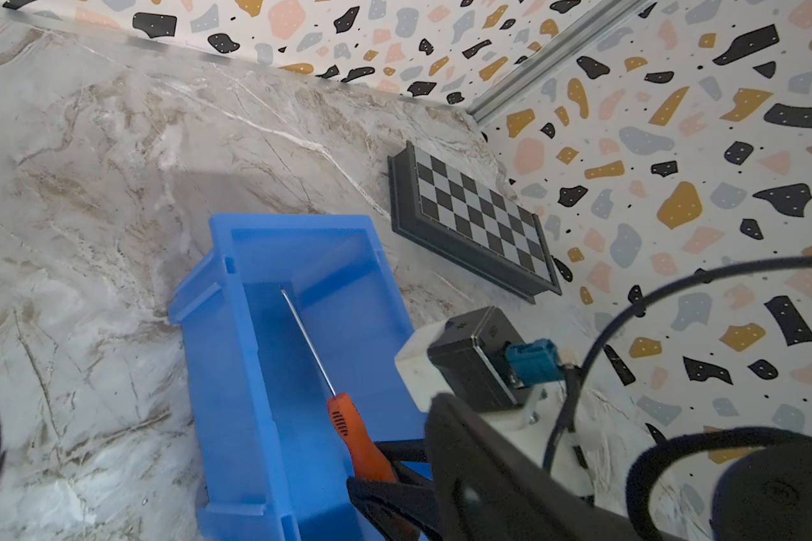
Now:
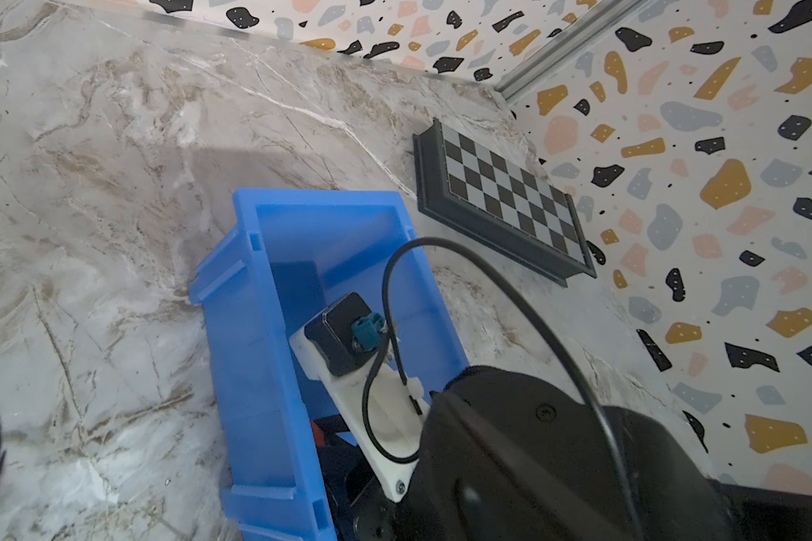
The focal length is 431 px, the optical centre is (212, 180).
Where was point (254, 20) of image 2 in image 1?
[235, 45]
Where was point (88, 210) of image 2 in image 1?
[69, 232]
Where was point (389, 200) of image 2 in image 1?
[361, 223]
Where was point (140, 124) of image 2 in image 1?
[122, 147]
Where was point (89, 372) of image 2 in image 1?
[68, 394]
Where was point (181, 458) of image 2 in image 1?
[158, 478]
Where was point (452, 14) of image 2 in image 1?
[424, 41]
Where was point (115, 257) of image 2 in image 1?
[96, 278]
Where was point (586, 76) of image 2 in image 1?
[551, 101]
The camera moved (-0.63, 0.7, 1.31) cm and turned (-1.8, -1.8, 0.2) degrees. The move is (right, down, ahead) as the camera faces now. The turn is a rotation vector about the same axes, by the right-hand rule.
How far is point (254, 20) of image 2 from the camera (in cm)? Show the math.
Same point in image 1: (235, 45)
Lens distortion: small, but non-square pixels can throw off triangulation
Estimated depth ≈ 57.8 cm
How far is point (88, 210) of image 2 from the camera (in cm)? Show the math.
Same point in image 1: (69, 232)
Lens distortion: small
Corrected for the turn = (69, 232) rotated by (1.8, 1.8, -0.2) degrees = (84, 218)
Parallax in y = 218 - 210 = 8 px, too small to triangulate
Estimated depth ≈ 35.8 cm
